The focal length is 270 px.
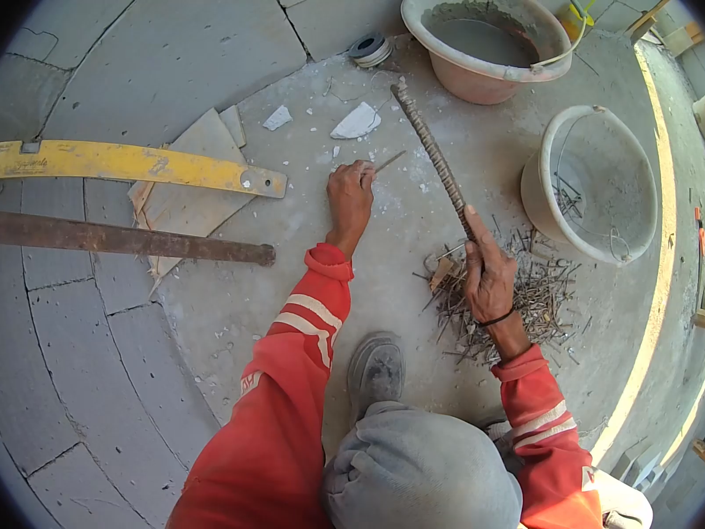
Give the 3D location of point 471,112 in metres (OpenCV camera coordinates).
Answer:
(0.244, -0.316, 0.458)

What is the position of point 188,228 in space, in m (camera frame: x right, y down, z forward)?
(-0.385, -0.086, 0.547)

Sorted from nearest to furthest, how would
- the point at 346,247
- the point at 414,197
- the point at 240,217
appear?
the point at 346,247
the point at 414,197
the point at 240,217

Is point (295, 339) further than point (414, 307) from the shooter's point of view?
No

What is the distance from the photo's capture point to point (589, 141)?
0.322 meters

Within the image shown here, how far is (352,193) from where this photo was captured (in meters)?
0.423

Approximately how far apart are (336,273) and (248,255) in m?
0.197

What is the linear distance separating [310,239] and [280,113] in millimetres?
276

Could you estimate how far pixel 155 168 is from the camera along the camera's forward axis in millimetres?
303

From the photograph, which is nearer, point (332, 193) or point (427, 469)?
point (427, 469)

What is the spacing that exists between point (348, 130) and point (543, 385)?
1.755 feet

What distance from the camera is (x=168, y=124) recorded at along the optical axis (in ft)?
1.488

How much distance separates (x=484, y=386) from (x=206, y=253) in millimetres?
609

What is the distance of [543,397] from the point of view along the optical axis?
0.265 meters

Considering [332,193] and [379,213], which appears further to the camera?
[379,213]

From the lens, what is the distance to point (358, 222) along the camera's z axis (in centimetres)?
43.7

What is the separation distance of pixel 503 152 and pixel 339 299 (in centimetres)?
43.6

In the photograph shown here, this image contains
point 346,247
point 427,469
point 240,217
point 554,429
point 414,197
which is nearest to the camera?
point 427,469

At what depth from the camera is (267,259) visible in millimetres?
518

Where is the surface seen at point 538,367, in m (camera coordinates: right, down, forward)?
(0.255, 0.142, 0.288)

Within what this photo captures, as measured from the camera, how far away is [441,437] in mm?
133

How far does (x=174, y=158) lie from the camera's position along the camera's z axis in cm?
32.4

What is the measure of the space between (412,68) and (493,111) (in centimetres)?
19.7
